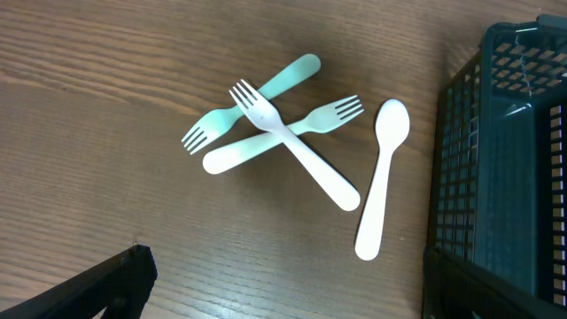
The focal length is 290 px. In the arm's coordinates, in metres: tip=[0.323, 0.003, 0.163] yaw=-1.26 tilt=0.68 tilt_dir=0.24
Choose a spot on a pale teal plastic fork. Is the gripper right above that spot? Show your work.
Pale teal plastic fork: at (215, 123)
Going straight down, the gripper lands at: (272, 237)
Gap right in the picture ≈ -0.057 m
Gap up in the picture ≈ 0.104 m
Picture right, in the arm's axes = (cos(yaw), sin(yaw)) = (cos(-1.26), sin(-1.26)) = (0.306, -0.952)
Picture up, in the arm's axes = (-sin(yaw), cos(yaw)) = (0.952, 0.306)
Move = gap right * picture right + gap up * picture up = -0.057 * (0.306, -0.952) + 0.104 * (0.952, 0.306) = (0.082, 0.086) m
Goal = tip + move = (0.323, 0.003) + (0.082, 0.086) = (0.405, 0.089) m
Distance to move = sqrt(0.082^2 + 0.086^2) = 0.119 m
Lined up (within 0.02 m)? 0.119 >= 0.02, so no
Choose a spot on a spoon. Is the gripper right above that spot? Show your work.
Spoon: at (392, 120)
Going straight down, the gripper lands at: (272, 237)
Gap right in the picture ≈ 0.118 m
Gap up in the picture ≈ 0.115 m
Picture right, in the arm's axes = (cos(yaw), sin(yaw)) = (cos(-1.26), sin(-1.26)) = (0.306, -0.952)
Picture up, in the arm's axes = (-sin(yaw), cos(yaw)) = (0.952, 0.306)
Move = gap right * picture right + gap up * picture up = 0.118 * (0.306, -0.952) + 0.115 * (0.952, 0.306) = (0.146, -0.077) m
Goal = tip + move = (0.323, 0.003) + (0.146, -0.077) = (0.469, -0.074) m
Distance to move = sqrt(0.146^2 + (-0.077)^2) = 0.165 m
Lined up (within 0.02 m)? 0.165 >= 0.02, so no
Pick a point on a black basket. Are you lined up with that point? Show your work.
Black basket: at (499, 220)
Going straight down, the gripper lands at: (272, 237)
Gap right in the picture ≈ 0.215 m
Gap up in the picture ≈ 0.017 m
Picture right, in the arm's axes = (cos(yaw), sin(yaw)) = (cos(-1.26), sin(-1.26)) = (0.306, -0.952)
Picture up, in the arm's axes = (-sin(yaw), cos(yaw)) = (0.952, 0.306)
Move = gap right * picture right + gap up * picture up = 0.215 * (0.306, -0.952) + 0.017 * (0.952, 0.306) = (0.082, -0.199) m
Goal = tip + move = (0.323, 0.003) + (0.082, -0.199) = (0.405, -0.196) m
Distance to move = sqrt(0.082^2 + (-0.199)^2) = 0.215 m
Lined up (within 0.02 m)? 0.215 >= 0.02, so no
